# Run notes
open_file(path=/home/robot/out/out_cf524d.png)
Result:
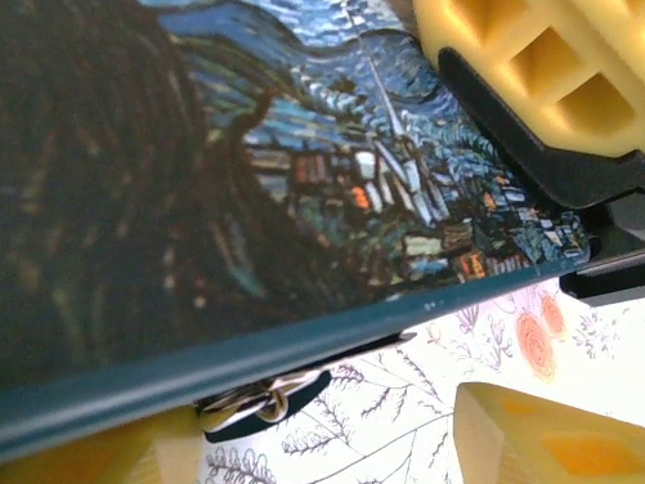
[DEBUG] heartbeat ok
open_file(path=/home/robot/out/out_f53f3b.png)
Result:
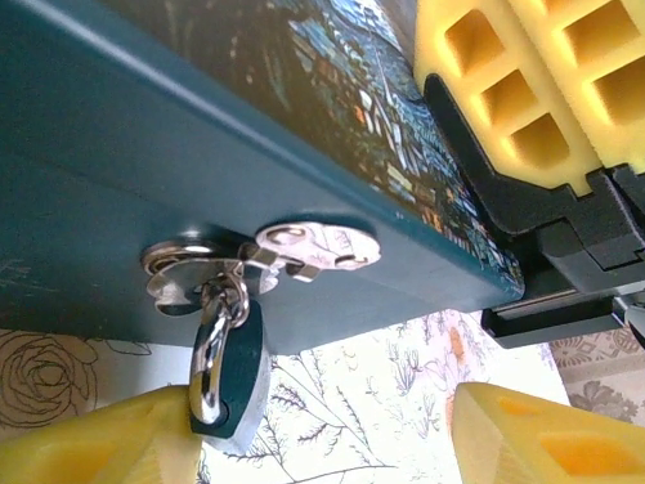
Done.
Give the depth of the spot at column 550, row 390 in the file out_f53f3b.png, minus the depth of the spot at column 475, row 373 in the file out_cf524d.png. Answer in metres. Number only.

0.278

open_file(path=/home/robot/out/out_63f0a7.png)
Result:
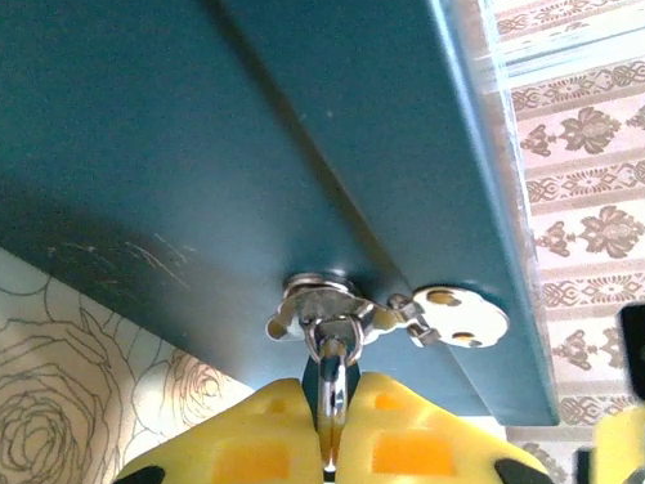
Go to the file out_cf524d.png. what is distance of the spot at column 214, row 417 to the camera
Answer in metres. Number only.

0.095

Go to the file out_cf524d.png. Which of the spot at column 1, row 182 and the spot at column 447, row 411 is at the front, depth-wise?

spot at column 1, row 182

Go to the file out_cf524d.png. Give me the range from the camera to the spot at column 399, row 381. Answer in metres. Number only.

0.168

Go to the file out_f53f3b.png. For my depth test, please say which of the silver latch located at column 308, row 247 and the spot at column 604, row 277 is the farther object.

spot at column 604, row 277

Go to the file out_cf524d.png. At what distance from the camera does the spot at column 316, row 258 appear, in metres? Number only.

0.051

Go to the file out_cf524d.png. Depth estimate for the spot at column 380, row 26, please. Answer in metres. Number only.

0.079

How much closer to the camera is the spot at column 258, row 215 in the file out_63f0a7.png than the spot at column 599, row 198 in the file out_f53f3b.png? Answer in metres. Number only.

0.028

